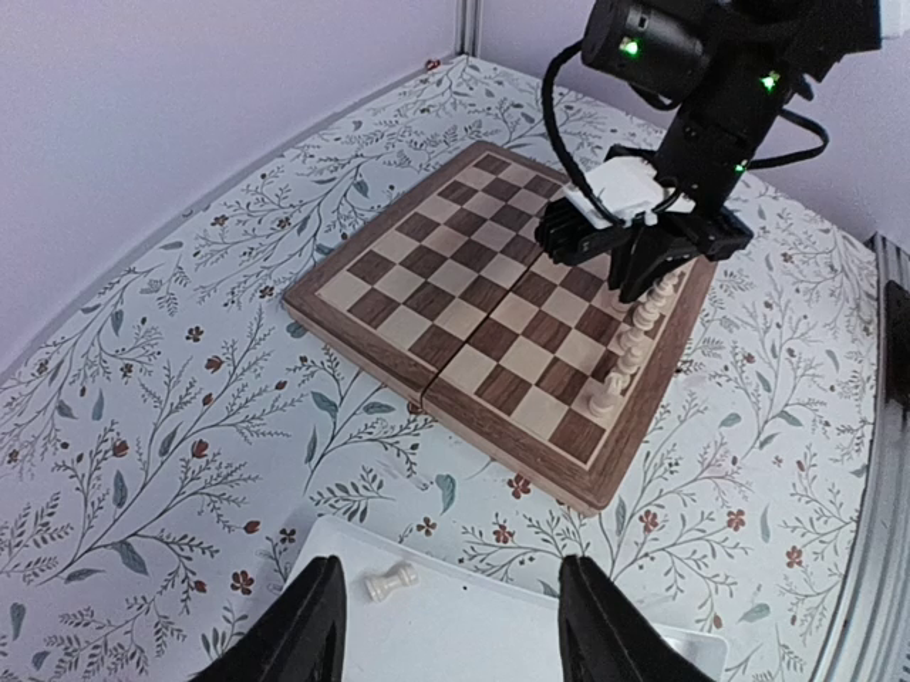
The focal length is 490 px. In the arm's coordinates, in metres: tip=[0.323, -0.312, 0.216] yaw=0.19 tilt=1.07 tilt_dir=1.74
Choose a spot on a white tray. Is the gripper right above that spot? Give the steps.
White tray: at (462, 625)
Where the gripper would land: (438, 617)
Error right in the picture ≈ 0.014 m
Error up in the picture ≈ -0.005 m
Picture right, in the arm's axes = (cos(yaw), sin(yaw)) = (cos(0.19), sin(0.19)) = (0.982, 0.189)
Picture up, in the arm's axes = (-sin(yaw), cos(yaw)) = (-0.189, 0.982)
Move = error right × picture right + error up × picture up = 0.014 × (0.982, 0.189) + (-0.005) × (-0.189, 0.982) = (0.015, -0.002) m
Target = tip + move = (0.323, -0.312) + (0.015, -0.002) = (0.338, -0.314) m
Distance to move = √(0.015² + (-0.002)²) = 0.015 m
Lined up (within 0.02 m)? 0.015 < 0.02, so yes
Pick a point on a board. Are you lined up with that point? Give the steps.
Board: at (444, 299)
Where the gripper would land: (438, 617)
Error right in the picture ≈ 0.000 m
Error up in the picture ≈ 0.227 m
Picture right, in the arm's axes = (cos(yaw), sin(yaw)) = (cos(0.19), sin(0.19)) = (0.982, 0.189)
Picture up, in the arm's axes = (-sin(yaw), cos(yaw)) = (-0.189, 0.982)
Move = error right × picture right + error up × picture up = 0.000 × (0.982, 0.189) + 0.227 × (-0.189, 0.982) = (-0.043, 0.223) m
Target = tip + move = (0.323, -0.312) + (-0.043, 0.223) = (0.280, -0.089) m
Distance to move = √((-0.043)² + 0.223²) = 0.227 m
Lined up (within 0.02 m)? 0.227 ≥ 0.02, so no
